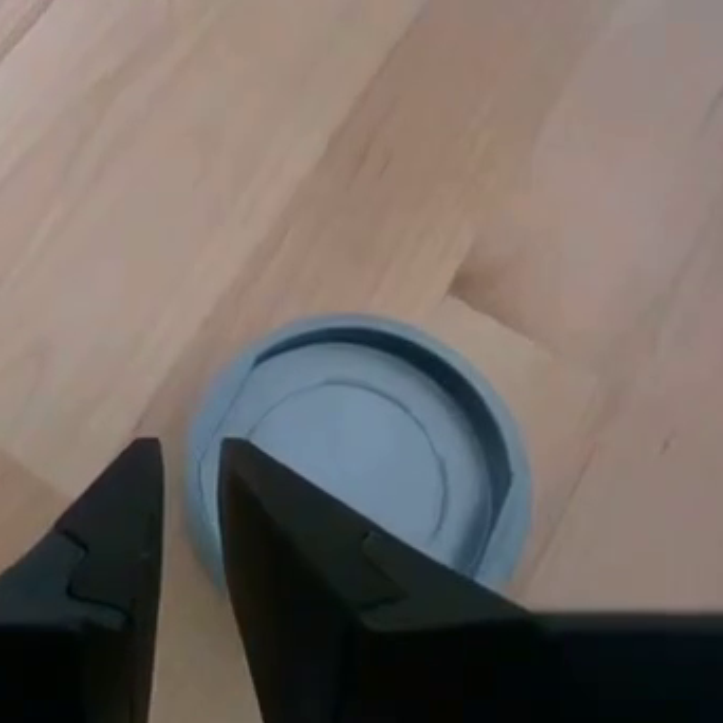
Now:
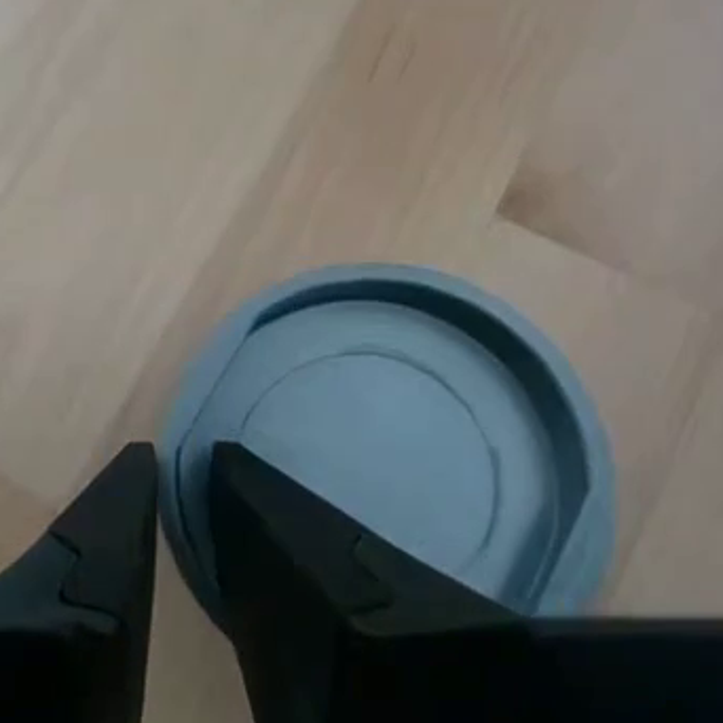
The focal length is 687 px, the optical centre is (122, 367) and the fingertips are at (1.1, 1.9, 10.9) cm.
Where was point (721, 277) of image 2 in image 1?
[619, 356]
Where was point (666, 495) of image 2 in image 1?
[568, 522]
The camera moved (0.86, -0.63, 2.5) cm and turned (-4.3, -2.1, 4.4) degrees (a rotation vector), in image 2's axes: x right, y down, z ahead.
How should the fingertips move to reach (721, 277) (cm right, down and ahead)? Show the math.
In image 1: (619, 356)
Lens distortion: small
Corrected for the turn = (619, 356) rotated by (4.3, 2.1, -4.4) degrees = (657, 263)
Disparity in x = 657 - 721 = -64 px
Pixels from centre = 657 - 122 = 535 px
Depth = (focal length · move right - pixels from centre · move ahead) / disparity = (687 · 0.86 - 535 · 2.5) / (-64) = (590.82 - 1337.5) / (-64) = -746.68 / (-64) = 11.7 cm
Right of the camera ≈ 10.4 cm
Down from the camera ≈ -1.5 cm
Offset = (right, down, depth) - fingertips = (10.4, -1.5, 11.7) - (1.1, 1.9, 10.9) = (9.3, -3.4, 0.8) cm
Between the fingers? no
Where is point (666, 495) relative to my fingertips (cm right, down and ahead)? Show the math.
In image 1: (568, 522)
Lens distortion: small
Corrected for the turn = (568, 522) rotated by (4.3, 2.1, -4.4) degrees = (608, 436)
Disparity in y = 436 - 495 = -59 px
Pixels from centre = 436 - 367 = 69 px
Depth = (focal length · move down - pixels from centre · move ahead) / disparity = (687 · (-0.63) - 69 · 2.5) / (-59) = (-432.81 - 172.5) / (-59) = -605.31 / (-59) = 10.3 cm
Right of the camera ≈ 8.3 cm
Down from the camera ≈ 2.0 cm
Offset = (right, down, depth) - fingertips = (8.3, 2.0, 10.3) - (1.1, 1.9, 10.9) = (7.2, 0.1, -0.6) cm
Between the fingers? no
